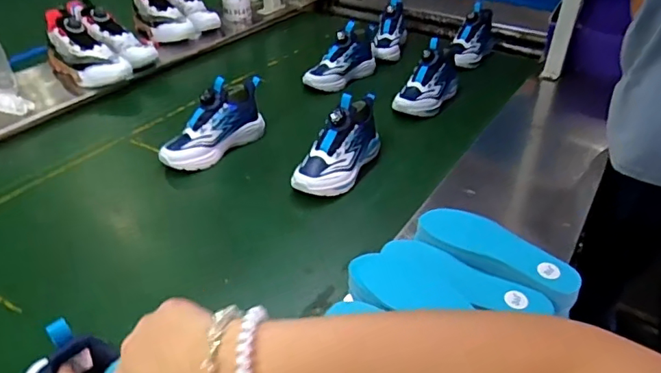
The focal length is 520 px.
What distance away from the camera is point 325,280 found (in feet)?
2.40

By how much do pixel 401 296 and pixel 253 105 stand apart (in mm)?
579

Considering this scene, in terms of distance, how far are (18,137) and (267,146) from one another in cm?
52.2

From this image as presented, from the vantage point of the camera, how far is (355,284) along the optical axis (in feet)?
1.85

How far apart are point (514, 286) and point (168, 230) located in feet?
1.72

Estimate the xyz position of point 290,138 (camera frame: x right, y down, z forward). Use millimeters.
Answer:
(-80, -98, 1056)

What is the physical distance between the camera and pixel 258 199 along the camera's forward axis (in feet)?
2.90

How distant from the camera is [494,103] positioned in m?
1.12

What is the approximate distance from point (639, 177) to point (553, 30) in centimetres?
48.5

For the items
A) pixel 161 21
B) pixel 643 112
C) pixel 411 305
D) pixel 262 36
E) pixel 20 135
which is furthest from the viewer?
pixel 262 36

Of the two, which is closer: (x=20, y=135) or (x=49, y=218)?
(x=49, y=218)

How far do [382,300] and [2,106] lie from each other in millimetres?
943

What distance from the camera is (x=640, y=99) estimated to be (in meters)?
0.78

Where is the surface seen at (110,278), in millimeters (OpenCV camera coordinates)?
(-312, 131, 745)

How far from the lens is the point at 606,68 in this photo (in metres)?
1.15

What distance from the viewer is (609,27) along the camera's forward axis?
3.666 feet

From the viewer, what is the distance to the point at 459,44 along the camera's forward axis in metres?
1.29

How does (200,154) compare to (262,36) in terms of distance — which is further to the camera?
(262,36)

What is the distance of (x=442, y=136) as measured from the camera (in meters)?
1.02

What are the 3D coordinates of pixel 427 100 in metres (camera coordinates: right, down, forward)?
(0.204, -0.181, 1.087)

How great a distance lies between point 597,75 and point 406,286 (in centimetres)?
91.9

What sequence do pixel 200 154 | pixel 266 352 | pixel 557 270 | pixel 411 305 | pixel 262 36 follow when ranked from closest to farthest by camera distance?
pixel 266 352, pixel 411 305, pixel 557 270, pixel 200 154, pixel 262 36

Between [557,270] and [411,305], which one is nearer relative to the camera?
[411,305]
